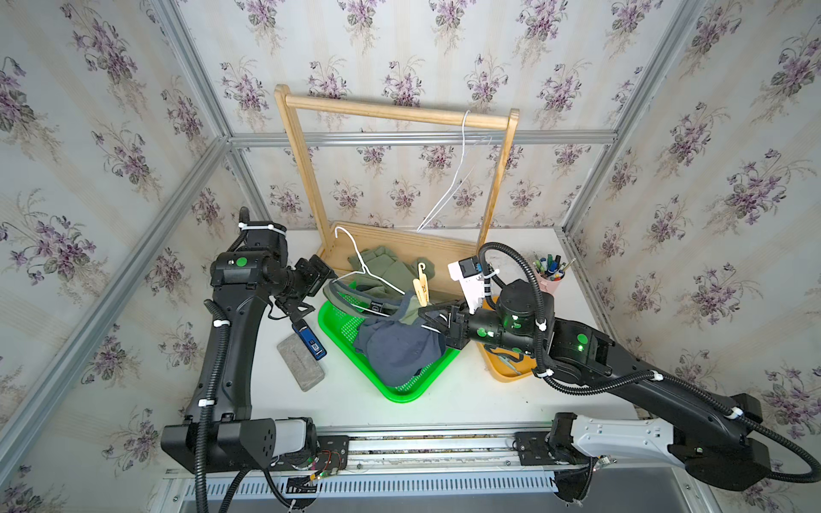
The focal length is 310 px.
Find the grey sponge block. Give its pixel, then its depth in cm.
(308, 372), 84.2 cm
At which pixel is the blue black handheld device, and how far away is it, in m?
(319, 353), 0.883 m
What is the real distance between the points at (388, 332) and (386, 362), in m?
0.076
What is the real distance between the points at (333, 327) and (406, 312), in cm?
42.9
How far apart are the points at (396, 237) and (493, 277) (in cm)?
68.1
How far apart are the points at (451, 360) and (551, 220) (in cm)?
77.8
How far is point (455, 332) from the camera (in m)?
0.497
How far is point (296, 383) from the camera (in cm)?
84.3
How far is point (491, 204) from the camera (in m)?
0.801
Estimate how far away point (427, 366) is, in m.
0.885
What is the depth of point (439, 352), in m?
0.831
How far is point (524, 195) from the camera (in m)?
1.185
